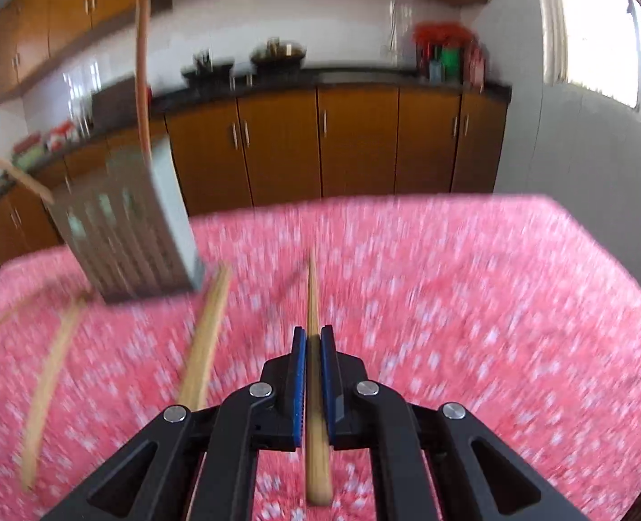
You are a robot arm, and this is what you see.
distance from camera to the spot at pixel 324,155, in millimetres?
approximately 1389 mm
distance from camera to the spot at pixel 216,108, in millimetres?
approximately 1149 mm
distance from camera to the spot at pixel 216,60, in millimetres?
approximately 1404 mm
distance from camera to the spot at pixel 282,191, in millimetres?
approximately 1488 mm
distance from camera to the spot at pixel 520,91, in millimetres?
approximately 1102 mm
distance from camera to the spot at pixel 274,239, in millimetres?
approximately 340 mm
